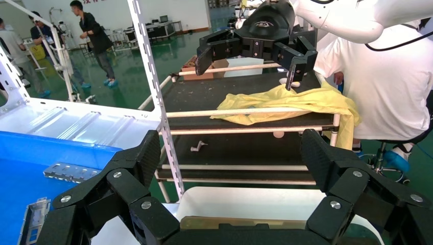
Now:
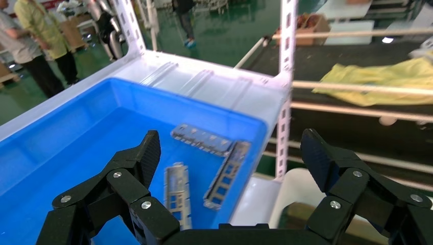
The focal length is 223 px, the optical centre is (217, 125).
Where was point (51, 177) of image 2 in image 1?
out of view
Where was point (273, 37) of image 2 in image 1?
[179, 74]
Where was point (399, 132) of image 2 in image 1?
[287, 142]
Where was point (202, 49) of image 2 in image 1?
[125, 87]
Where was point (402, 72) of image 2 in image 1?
[273, 96]
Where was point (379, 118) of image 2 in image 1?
[272, 132]
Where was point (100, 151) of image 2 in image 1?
out of view
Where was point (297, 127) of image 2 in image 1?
[210, 150]
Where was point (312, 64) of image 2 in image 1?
[211, 95]
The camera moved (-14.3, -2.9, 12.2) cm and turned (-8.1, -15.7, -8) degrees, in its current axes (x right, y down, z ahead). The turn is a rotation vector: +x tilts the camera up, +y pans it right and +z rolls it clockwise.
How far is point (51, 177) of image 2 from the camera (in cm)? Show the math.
Match in image 1: out of view, so can't triangulate
Estimated depth ≈ 37.0 cm
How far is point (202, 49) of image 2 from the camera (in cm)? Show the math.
Match in image 1: (125, 87)
Lens distortion: small
Corrected for the turn = (125, 87) rotated by (8.1, 15.7, 8) degrees = (197, 49)
Disparity in x = 197 − 202 = -5 px, too small to triangulate
Estimated depth ≈ 404.6 cm
